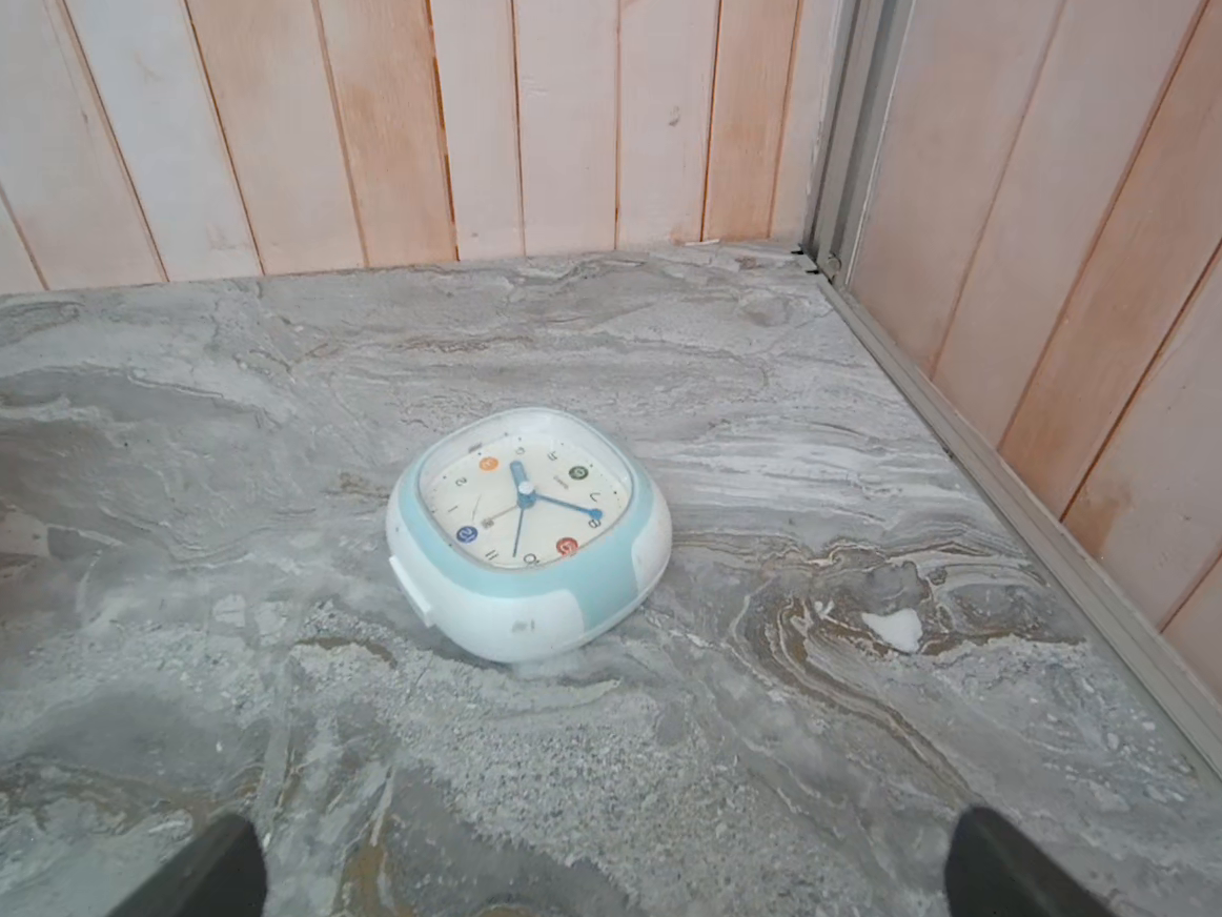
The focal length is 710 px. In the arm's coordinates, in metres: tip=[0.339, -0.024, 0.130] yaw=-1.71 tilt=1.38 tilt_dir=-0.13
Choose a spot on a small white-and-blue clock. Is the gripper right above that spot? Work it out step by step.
Small white-and-blue clock: at (527, 530)
Going straight down, the gripper lands: below the image
Error right in the image ≈ -0.033 m
Error up in the image ≈ 0.141 m
Image right, in the arm's axes = (cos(yaw), sin(yaw)) = (cos(-1.71), sin(-1.71)) = (-0.139, -0.990)
Image up, in the arm's axes = (-sin(yaw), cos(yaw)) = (0.990, -0.139)
Move = error right × image right + error up × image up = -0.033 × (-0.139, -0.990) + 0.141 × (0.990, -0.139) = (0.144, 0.013) m
Target = tip + move = (0.339, -0.024) + (0.144, 0.013) = (0.483, -0.011) m
Distance to move = √(0.144² + 0.013²) = 0.145 m
Lined up (within 0.02 m)? 0.145 ≥ 0.02, so no
